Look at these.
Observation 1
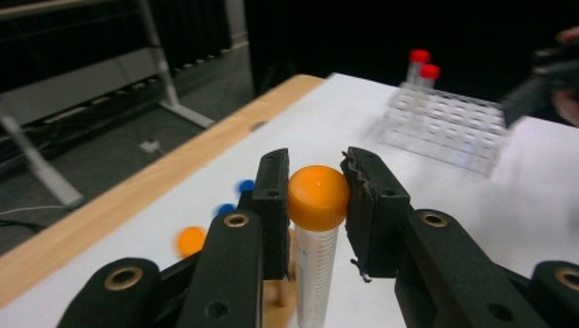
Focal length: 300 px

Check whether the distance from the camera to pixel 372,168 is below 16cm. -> Yes
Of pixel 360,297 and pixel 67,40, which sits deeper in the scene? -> Pixel 67,40
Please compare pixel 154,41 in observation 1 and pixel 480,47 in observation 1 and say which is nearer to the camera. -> Pixel 480,47 in observation 1
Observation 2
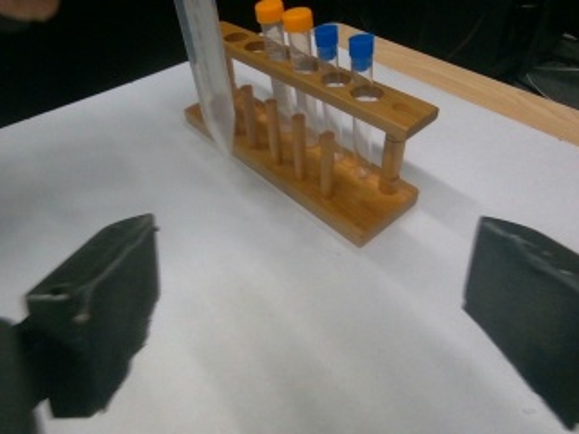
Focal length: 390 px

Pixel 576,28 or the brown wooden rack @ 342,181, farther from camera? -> Pixel 576,28
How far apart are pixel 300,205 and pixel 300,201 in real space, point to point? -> 0.4cm
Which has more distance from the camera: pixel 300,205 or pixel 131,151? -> Pixel 131,151
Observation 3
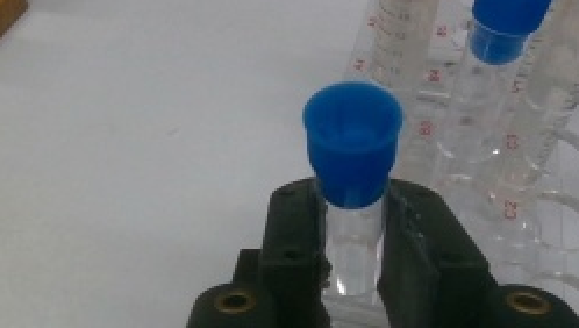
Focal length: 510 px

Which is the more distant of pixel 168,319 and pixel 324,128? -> Pixel 168,319
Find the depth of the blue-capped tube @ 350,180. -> 7.7cm
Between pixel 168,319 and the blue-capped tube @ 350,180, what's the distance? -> 13.3cm
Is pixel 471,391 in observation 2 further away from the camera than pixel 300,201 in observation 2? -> No
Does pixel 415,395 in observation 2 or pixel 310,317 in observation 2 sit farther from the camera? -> Pixel 310,317 in observation 2
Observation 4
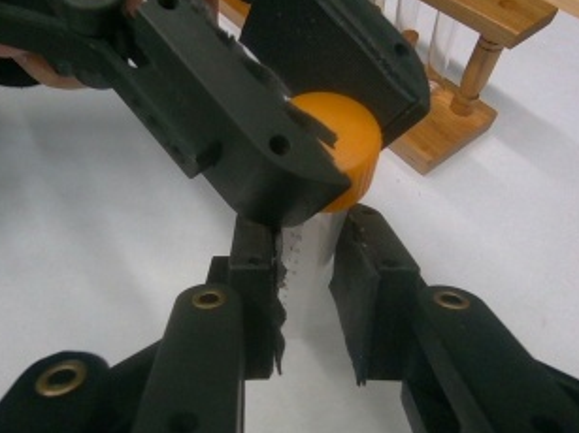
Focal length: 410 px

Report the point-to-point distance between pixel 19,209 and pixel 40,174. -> 2.9cm
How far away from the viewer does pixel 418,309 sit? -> 7.3cm
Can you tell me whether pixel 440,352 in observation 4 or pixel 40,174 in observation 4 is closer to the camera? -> Pixel 440,352 in observation 4
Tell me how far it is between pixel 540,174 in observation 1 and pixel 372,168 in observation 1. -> 44.5cm
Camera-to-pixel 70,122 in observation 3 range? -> 25.8cm
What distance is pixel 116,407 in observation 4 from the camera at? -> 5.9cm
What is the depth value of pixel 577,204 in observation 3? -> 20.7cm
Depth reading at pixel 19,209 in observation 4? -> 24.4cm
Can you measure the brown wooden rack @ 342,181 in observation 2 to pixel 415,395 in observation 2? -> 16.2cm
